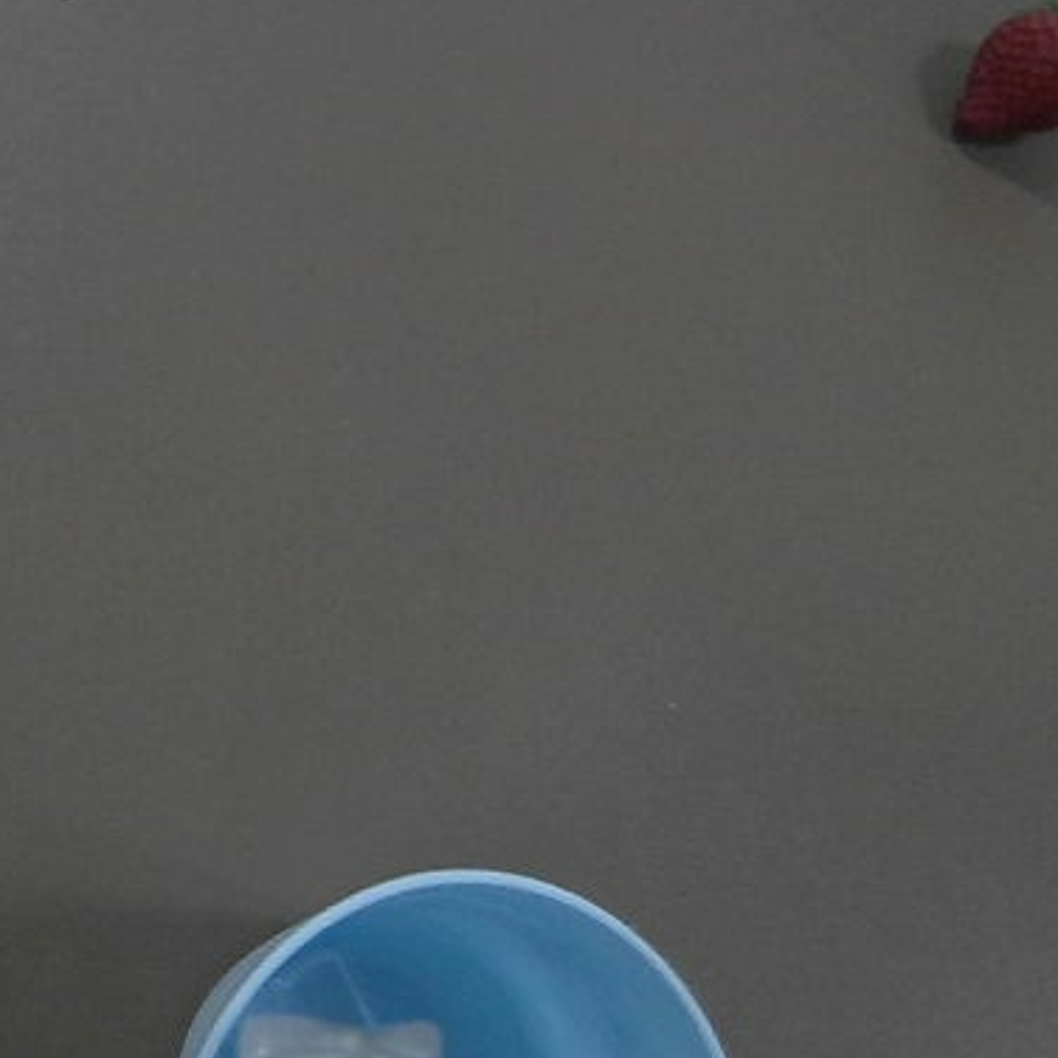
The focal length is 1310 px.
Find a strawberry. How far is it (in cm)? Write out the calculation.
Position in the image: (1039, 66)
Edges: (1012, 18), (1040, 130)
Span in the image = √((1040 − 1012)² + (130 − 18)²) = 115 px
Actual span ≈ 2.9 cm
Depth = focal length × actual span ÷ span in the image = 1310 × 2.9 ÷ 115 = 33.0 cm
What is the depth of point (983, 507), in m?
0.309
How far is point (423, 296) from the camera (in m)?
0.292
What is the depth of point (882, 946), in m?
0.270
